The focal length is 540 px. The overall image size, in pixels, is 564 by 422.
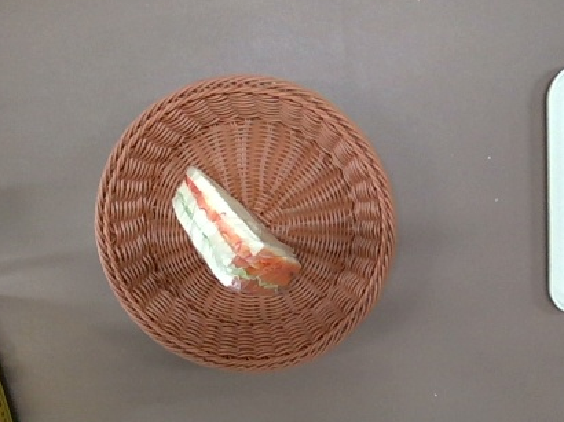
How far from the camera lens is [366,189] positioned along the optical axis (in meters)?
0.525

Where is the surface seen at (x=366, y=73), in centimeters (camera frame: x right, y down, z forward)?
(8.6, -13.7, 55.0)

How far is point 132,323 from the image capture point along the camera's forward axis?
0.599m

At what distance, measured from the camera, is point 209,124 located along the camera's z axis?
21.68 inches

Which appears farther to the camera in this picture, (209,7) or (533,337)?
(533,337)

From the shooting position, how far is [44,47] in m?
0.559

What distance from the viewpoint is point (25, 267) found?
1.947 feet

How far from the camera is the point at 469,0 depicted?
537mm

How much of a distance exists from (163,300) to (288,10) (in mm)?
321

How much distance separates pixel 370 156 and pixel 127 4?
28.3 cm

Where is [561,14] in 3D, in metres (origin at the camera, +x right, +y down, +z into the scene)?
(0.276, -0.192, 0.535)

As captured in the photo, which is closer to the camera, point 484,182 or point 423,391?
point 484,182

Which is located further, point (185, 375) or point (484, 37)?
point (185, 375)

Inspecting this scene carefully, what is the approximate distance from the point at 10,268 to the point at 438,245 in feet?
1.546

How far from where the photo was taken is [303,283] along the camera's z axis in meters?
0.569

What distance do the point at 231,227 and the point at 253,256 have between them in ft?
0.120

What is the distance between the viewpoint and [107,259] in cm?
53.1

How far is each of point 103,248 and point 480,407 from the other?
45.7 cm

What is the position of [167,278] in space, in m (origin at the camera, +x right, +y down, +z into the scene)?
(-0.123, 0.074, 0.575)

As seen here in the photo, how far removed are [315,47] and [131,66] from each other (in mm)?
187

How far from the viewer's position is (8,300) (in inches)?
23.61
